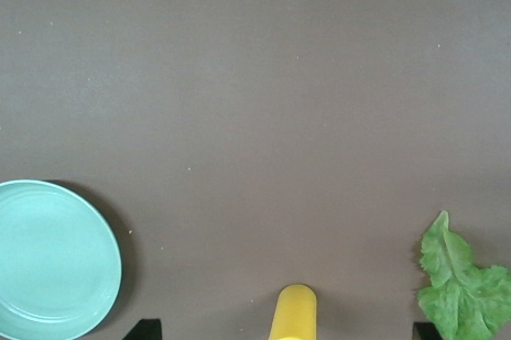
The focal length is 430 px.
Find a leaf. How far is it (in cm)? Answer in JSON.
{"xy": [468, 300], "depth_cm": 50.9}
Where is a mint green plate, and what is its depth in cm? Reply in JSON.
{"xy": [41, 249], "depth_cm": 50.6}
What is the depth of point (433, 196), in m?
0.500
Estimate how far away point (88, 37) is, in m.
0.475
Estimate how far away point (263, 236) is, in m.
0.508
